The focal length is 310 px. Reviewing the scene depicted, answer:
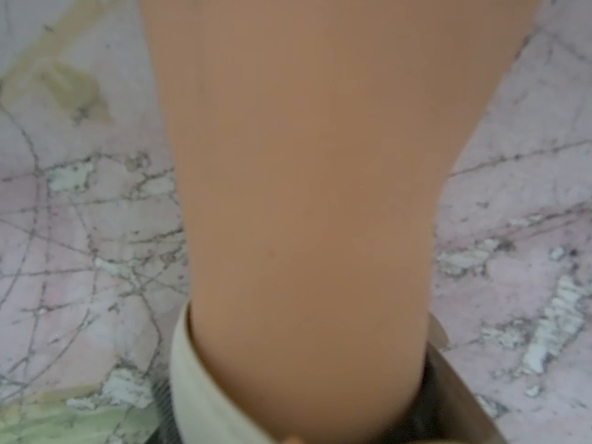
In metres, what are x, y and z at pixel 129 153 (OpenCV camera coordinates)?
(-0.046, -0.018, 0.087)

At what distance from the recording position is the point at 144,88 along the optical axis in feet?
0.278

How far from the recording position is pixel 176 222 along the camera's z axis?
8.9cm

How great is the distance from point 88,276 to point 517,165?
0.125m

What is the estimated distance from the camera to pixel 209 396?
0.051 meters

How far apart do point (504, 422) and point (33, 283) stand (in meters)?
0.149

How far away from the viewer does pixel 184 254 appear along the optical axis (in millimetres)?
90

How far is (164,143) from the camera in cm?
8.6

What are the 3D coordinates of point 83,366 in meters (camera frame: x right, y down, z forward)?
(-0.065, 0.041, 0.095)

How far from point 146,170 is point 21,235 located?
0.136ft

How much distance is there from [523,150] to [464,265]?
0.109 feet

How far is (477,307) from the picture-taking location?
9.0 centimetres

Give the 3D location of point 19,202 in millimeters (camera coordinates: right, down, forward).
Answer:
(-79, -5, 89)

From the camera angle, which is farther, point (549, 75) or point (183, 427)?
point (549, 75)

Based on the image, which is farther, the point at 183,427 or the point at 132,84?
the point at 132,84

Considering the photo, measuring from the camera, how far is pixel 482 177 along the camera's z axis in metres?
0.085

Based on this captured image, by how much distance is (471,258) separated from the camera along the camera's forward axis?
8.8 centimetres

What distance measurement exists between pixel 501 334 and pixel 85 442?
134 mm

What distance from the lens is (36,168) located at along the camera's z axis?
8.8 centimetres
